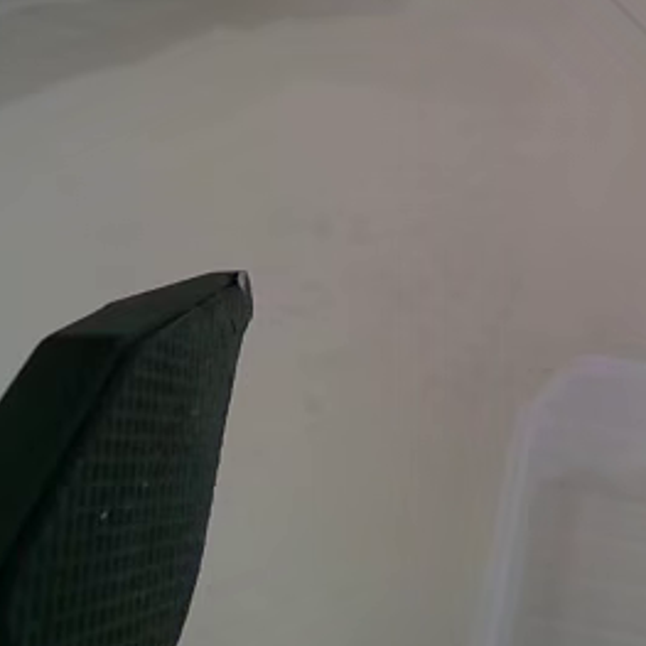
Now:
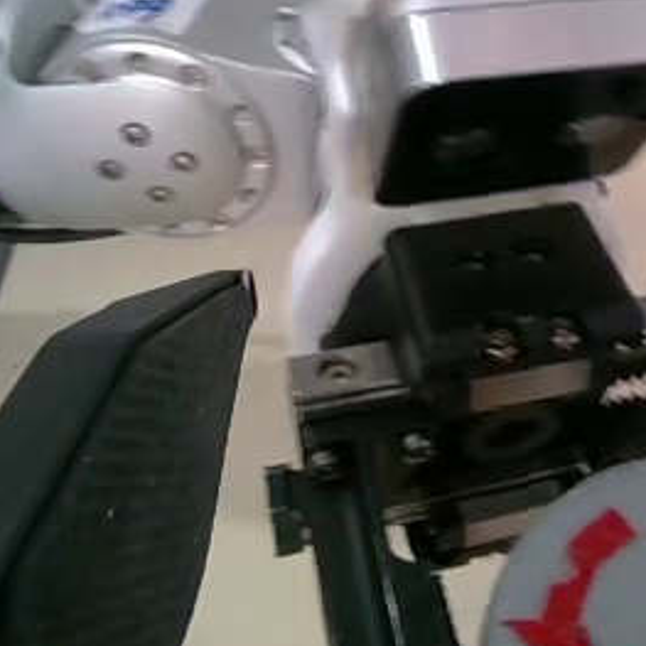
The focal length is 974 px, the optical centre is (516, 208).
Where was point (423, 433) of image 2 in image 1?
moved
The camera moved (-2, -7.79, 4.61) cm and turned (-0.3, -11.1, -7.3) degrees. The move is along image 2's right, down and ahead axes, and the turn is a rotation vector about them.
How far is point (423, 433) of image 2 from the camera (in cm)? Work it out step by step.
Same point in image 1: it moved, so can't triangulate
Depth ≈ 14.3 cm
